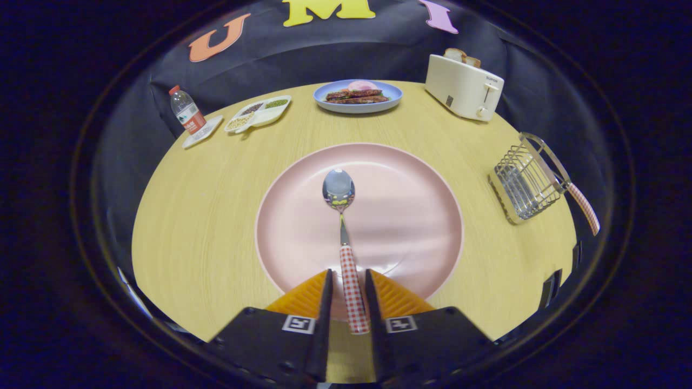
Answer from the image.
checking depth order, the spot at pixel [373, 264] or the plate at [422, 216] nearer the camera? the spot at pixel [373, 264]
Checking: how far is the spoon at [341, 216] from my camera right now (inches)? 6.9 inches
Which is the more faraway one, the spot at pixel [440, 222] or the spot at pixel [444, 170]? the spot at pixel [444, 170]
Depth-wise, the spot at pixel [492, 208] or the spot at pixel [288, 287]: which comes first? the spot at pixel [288, 287]
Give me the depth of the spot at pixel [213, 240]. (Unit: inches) 6.5 inches
